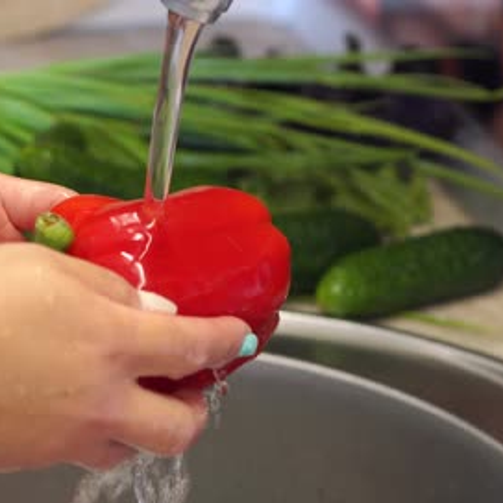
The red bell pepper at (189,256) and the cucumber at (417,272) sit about 29.4 centimeters from each other.
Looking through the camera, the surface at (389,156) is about 108.2 centimeters away.
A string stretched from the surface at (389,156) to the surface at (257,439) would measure 25.2 centimeters.
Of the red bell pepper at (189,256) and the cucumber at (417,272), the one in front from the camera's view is the red bell pepper.
